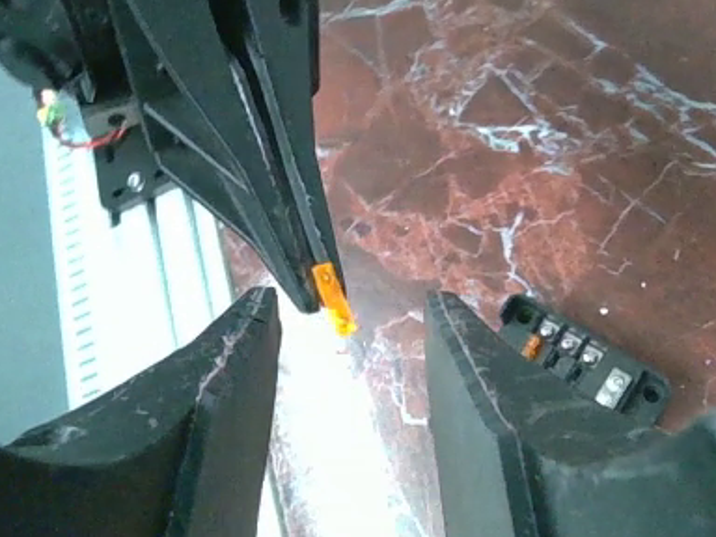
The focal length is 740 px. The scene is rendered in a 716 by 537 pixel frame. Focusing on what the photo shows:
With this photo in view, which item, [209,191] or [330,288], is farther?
[209,191]

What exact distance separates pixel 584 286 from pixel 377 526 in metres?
0.169

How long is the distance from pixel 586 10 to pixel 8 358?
1.489 feet

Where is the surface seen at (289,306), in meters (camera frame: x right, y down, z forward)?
(-0.042, 0.023, 0.456)

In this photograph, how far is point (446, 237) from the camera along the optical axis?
1.414 feet

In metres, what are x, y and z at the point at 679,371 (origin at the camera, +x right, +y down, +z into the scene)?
(0.160, 0.051, 0.368)

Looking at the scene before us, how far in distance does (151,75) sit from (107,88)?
0.069ft

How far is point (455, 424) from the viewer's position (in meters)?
0.105

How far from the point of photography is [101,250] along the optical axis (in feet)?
1.699

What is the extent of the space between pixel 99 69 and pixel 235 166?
0.188 feet

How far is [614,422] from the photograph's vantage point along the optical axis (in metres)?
0.080

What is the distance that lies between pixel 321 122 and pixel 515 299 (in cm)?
18.7

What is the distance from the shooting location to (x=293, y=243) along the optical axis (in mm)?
194

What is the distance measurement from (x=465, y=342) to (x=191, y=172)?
0.139 m

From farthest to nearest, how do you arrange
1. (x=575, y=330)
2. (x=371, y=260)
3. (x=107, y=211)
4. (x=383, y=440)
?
(x=107, y=211)
(x=371, y=260)
(x=383, y=440)
(x=575, y=330)

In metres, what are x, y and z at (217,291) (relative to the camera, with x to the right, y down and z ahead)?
(-0.091, 0.015, 0.475)

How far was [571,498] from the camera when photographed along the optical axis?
0.170 ft

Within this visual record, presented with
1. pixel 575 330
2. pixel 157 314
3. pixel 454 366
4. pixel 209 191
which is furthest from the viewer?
pixel 157 314

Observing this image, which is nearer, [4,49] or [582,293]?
[582,293]

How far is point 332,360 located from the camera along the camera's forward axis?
43.5cm

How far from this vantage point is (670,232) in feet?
1.269

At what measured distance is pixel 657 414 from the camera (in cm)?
35.0

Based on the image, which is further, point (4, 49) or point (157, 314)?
point (157, 314)
